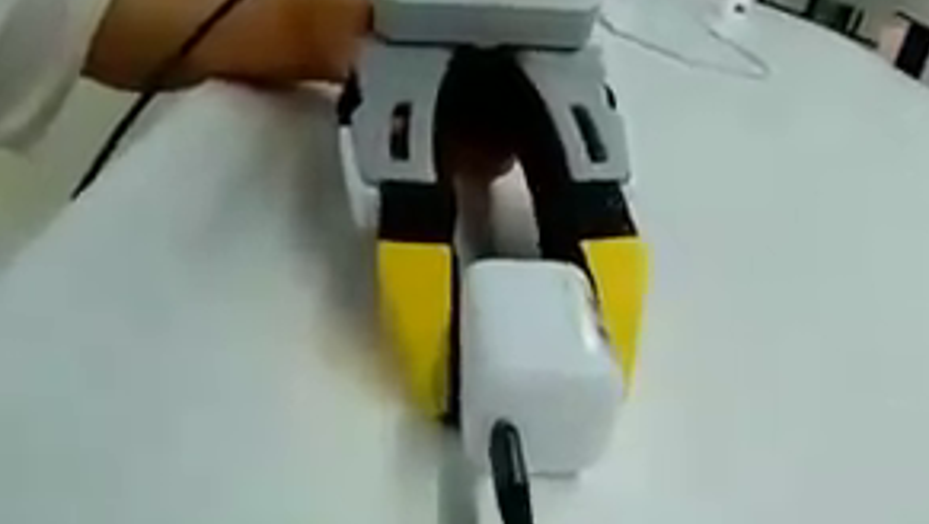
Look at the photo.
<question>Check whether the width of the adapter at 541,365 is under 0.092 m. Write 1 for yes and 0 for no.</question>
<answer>1</answer>
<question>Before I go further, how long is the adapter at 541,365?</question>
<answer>Somewhere around 0.057 m.</answer>
